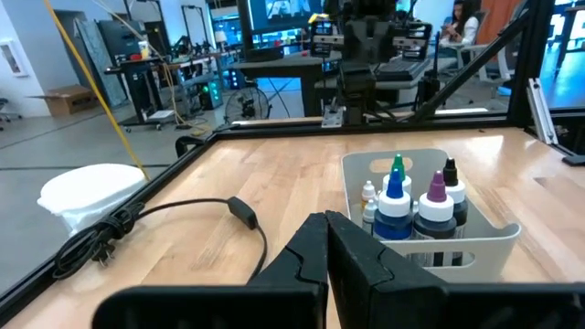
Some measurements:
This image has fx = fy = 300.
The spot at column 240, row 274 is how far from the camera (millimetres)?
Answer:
338 millimetres
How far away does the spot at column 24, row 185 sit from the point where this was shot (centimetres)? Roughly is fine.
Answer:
269 centimetres
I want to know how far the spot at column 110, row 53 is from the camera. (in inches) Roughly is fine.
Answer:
144 inches
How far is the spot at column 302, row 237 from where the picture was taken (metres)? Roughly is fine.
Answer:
0.08 metres
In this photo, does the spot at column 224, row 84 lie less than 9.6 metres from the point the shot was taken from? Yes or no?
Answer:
yes
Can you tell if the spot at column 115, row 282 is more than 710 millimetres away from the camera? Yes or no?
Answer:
no
